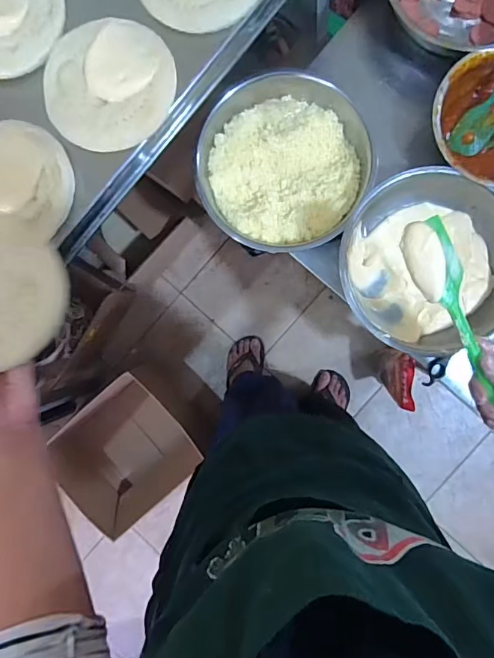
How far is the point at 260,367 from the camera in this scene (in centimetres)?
124.2

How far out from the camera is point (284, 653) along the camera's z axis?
19.4 cm

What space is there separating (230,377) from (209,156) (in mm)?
703

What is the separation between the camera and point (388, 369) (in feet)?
3.548

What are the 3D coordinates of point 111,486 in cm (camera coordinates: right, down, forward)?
(-39.0, 45.3, 134.8)

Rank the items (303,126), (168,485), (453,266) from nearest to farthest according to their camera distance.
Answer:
(453,266) → (303,126) → (168,485)

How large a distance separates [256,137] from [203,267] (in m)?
0.643

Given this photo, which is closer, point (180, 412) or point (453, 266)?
point (453, 266)

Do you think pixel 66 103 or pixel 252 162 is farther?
pixel 252 162

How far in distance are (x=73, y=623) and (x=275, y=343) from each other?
0.968 m

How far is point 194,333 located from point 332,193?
0.749m

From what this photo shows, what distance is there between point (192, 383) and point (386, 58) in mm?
988

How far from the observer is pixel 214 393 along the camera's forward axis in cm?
131.2

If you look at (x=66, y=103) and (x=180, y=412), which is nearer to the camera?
(x=66, y=103)

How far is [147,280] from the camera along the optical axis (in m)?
1.290

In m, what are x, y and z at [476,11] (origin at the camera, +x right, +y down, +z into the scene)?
(0.362, -0.501, 0.654)

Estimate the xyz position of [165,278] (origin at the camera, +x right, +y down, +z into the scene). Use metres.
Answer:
(-0.233, -0.148, 1.294)

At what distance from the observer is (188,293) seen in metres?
1.310

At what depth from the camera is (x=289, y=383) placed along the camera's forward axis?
4.144 feet

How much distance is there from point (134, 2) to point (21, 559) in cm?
57.4

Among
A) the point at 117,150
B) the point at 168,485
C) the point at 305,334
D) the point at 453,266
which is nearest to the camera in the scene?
the point at 453,266

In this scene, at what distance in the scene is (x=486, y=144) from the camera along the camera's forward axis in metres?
0.636

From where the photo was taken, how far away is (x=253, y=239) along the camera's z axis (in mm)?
670
